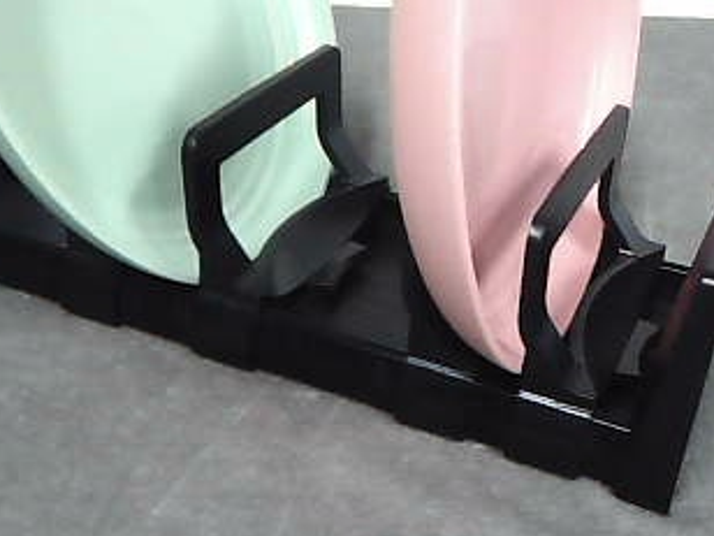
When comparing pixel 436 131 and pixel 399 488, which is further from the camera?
pixel 399 488

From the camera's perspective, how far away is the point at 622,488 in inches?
12.03

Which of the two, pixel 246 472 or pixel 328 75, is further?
pixel 328 75

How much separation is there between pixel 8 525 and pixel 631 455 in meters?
0.176

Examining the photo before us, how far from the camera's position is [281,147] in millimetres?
423

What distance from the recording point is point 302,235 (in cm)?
38.5

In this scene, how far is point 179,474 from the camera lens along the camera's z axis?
12.03 inches

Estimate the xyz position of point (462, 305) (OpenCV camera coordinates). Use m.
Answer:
(0.028, 0.010, 0.276)

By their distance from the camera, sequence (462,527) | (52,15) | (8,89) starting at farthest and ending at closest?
(52,15), (8,89), (462,527)

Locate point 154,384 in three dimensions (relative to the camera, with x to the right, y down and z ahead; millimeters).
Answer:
(-67, 38, 343)

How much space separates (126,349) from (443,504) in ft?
0.414

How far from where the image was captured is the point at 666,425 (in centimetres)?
29.2

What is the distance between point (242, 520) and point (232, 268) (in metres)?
0.096

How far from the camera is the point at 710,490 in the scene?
31.2cm

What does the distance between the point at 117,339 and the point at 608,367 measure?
166 mm

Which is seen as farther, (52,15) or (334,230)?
(334,230)

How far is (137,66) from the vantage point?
0.386 metres

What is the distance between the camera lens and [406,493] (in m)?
0.304

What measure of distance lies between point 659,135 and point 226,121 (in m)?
0.283

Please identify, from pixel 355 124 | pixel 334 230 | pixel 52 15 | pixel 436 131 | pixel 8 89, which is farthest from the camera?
pixel 355 124

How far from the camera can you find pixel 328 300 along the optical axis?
0.378 metres

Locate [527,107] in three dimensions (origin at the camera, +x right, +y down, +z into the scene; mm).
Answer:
(61, -57, 378)

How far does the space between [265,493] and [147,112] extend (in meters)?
0.156
